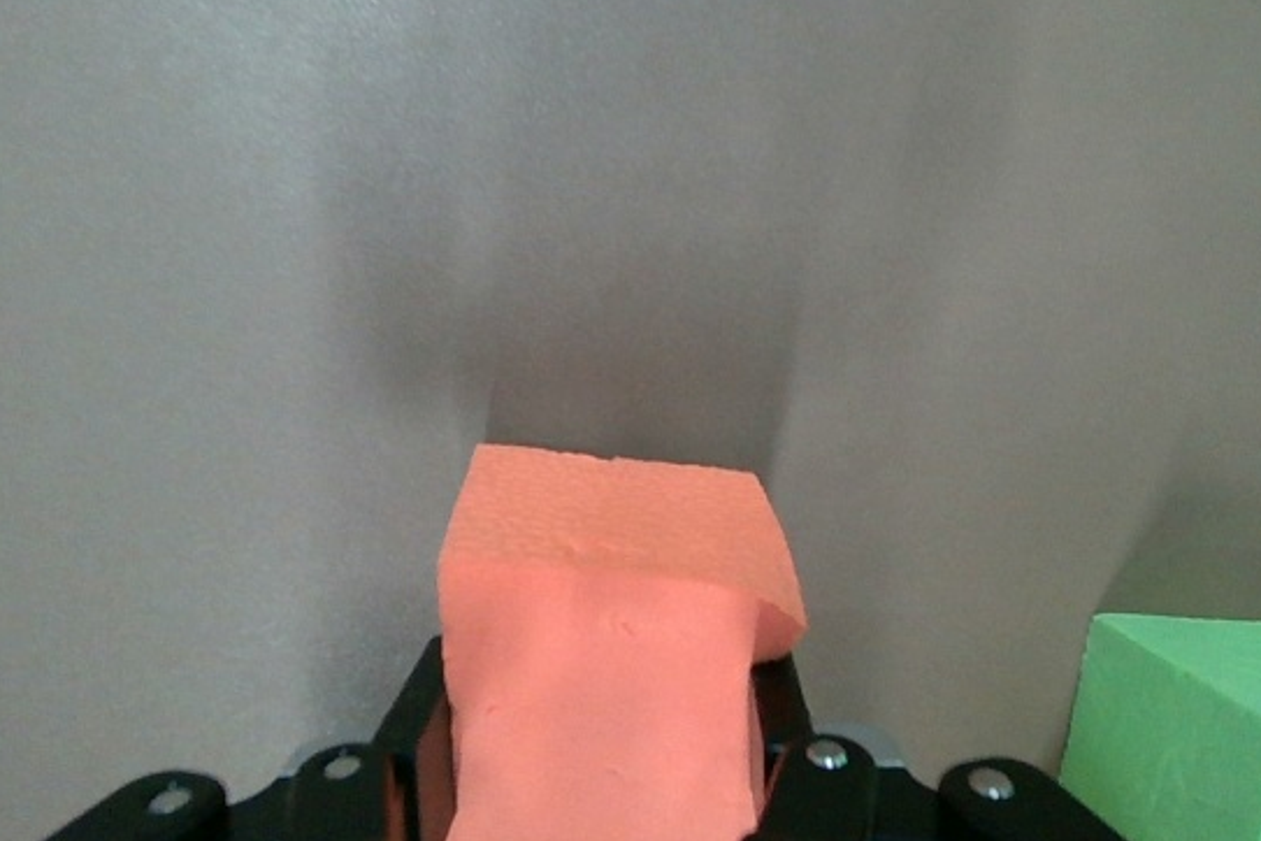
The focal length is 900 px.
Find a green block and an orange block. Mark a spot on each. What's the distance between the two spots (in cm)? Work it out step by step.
Green block: at (1236, 749), depth ≈ 19.0 cm
Orange block: at (611, 588), depth ≈ 13.5 cm
Difference across the image ≈ 13.9 cm
Depth difference = 19.0 - 13.5 = 5.5 cm
Distance = sqrt(difference across the image^2 + depth difference^2) = sqrt(13.9^2 + 5.5^2) = 14.9 cm
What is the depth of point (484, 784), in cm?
13.6
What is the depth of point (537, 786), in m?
0.137
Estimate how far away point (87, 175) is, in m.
0.176
